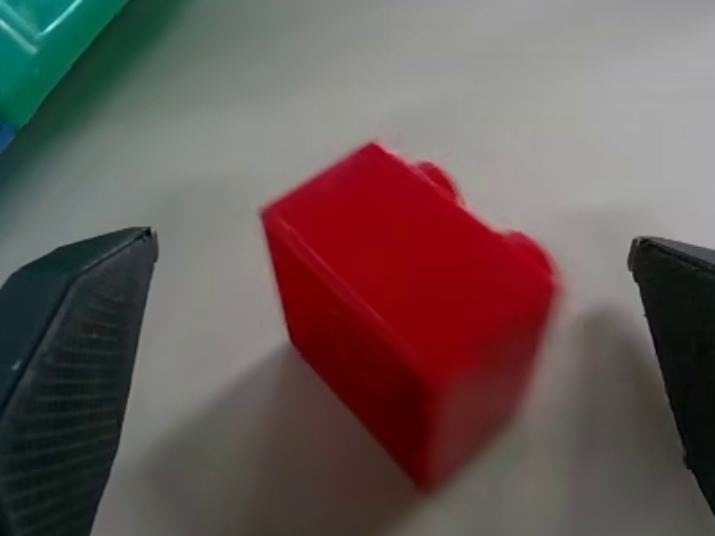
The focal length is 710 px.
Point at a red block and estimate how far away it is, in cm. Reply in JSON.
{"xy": [415, 308], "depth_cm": 8.1}
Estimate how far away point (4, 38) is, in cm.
11.8
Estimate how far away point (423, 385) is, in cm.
7.6
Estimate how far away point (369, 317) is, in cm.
8.1
